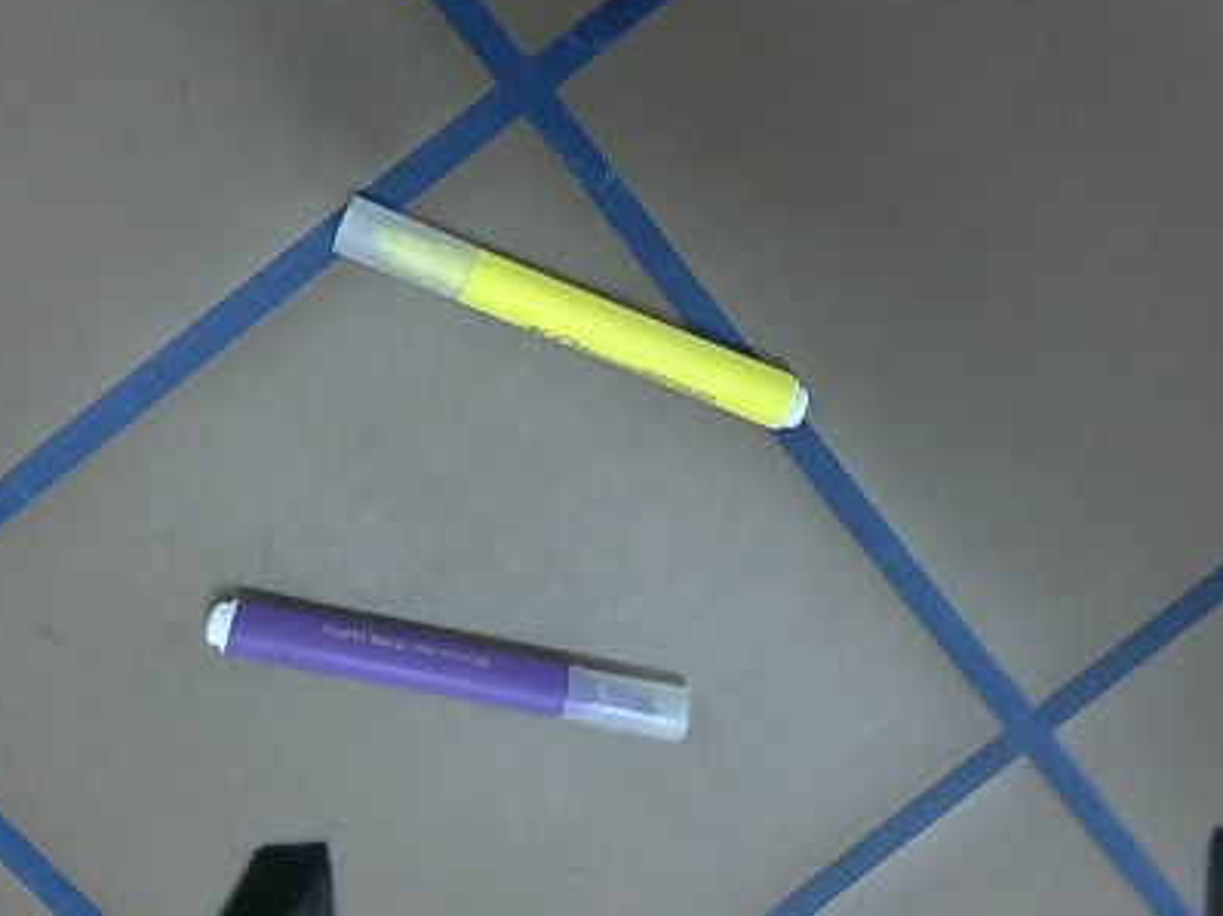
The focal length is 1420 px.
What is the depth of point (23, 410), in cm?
37.3
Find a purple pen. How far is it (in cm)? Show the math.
Location: (262, 628)
Edges: (211, 617), (688, 710)
Size in pixels = √((688 − 211)² + (710 − 617)²) = 486 px
Physical size ≈ 13.3 cm
Depth = focal length × physical size ÷ size in pixels = 1420 × 13.3 ÷ 486 = 38.9 cm
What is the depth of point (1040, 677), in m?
0.42
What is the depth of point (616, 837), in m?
0.41
